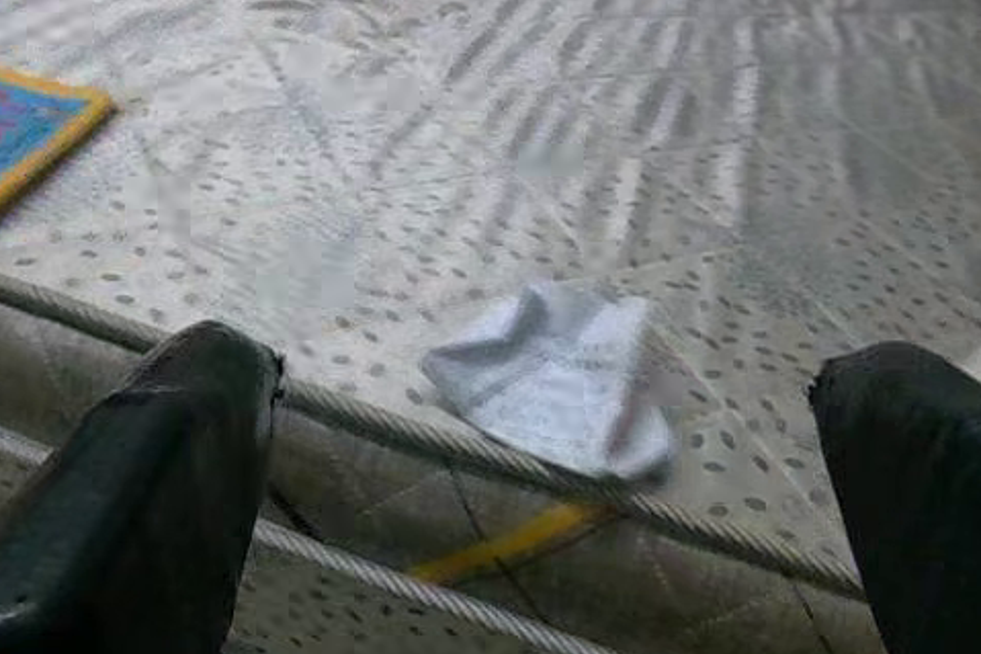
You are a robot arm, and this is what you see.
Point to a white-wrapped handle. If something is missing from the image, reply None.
None
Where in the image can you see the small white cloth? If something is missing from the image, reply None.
(551, 376)
